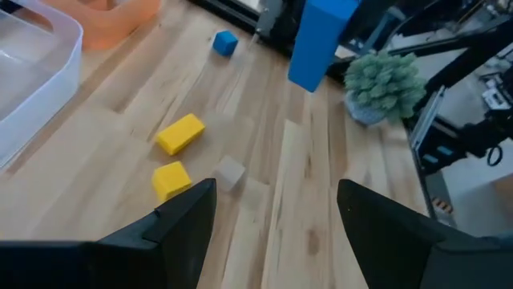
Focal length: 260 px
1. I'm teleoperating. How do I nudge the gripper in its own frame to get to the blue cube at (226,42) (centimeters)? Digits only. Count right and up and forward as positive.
[-6.9, 7.2, 40.3]
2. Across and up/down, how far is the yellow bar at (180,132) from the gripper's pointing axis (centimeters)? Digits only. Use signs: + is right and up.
[-11.0, -4.0]
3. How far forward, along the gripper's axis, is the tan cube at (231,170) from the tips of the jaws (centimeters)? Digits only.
19.0
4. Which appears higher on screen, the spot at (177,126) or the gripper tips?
The spot at (177,126)
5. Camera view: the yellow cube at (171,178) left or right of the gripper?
left
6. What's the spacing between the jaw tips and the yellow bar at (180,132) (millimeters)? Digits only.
250
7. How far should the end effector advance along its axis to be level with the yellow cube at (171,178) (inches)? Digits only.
5.9
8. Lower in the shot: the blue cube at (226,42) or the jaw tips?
The jaw tips
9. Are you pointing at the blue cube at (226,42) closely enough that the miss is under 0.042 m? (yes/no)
No
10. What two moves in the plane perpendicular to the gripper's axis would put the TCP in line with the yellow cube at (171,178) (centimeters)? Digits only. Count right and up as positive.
[-10.3, -7.0]
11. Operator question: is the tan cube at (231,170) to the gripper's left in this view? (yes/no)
Yes
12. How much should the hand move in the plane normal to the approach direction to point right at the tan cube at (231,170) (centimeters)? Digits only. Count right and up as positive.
[-4.3, -7.9]
